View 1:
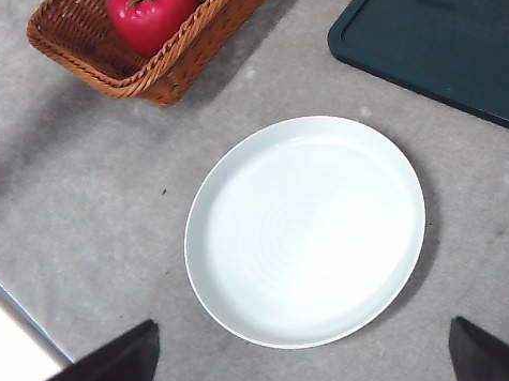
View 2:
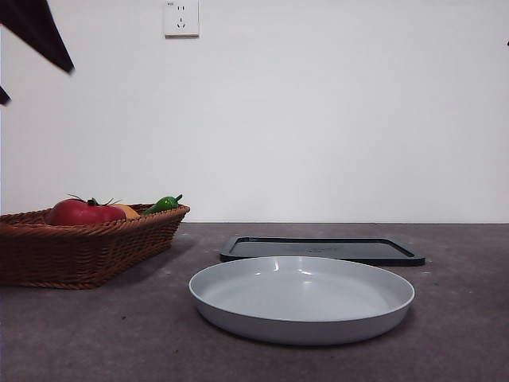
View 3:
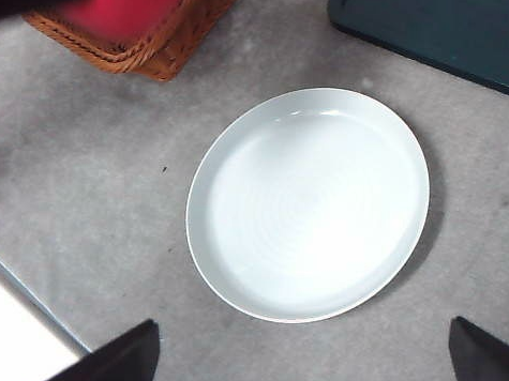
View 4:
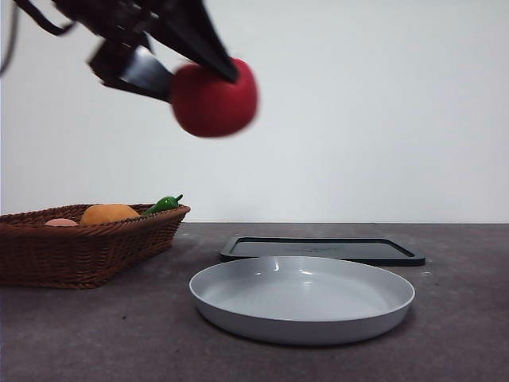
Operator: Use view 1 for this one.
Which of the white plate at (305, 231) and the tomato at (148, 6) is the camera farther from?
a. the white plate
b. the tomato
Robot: b
